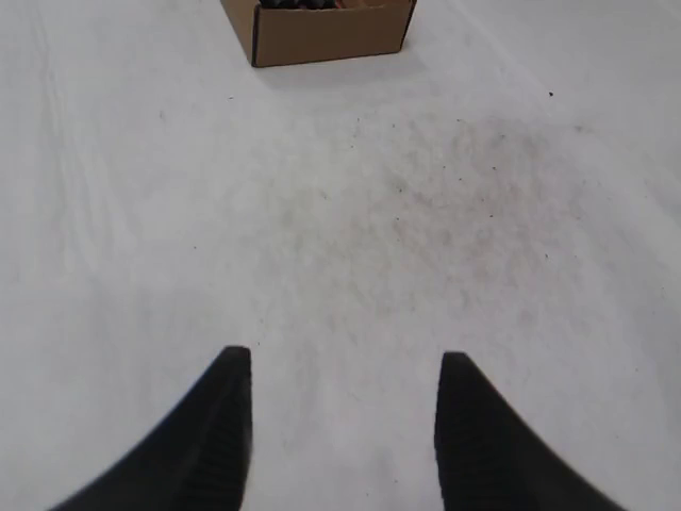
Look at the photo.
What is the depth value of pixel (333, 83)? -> Roughly 39.3 cm.
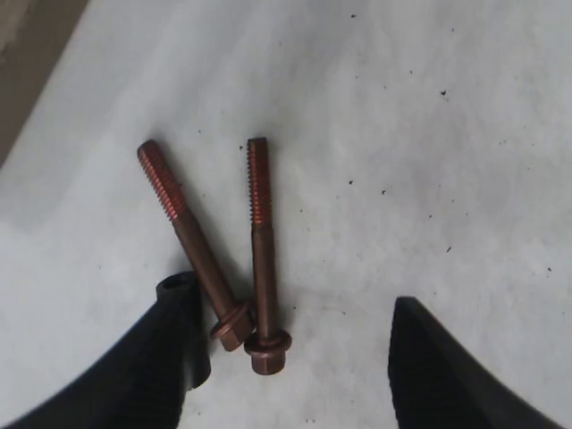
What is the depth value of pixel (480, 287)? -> Roughly 18.9 cm.
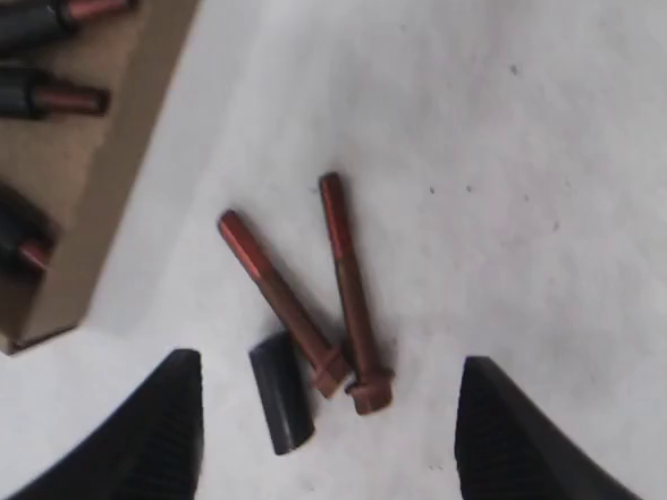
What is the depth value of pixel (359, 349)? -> Roughly 21.8 cm.
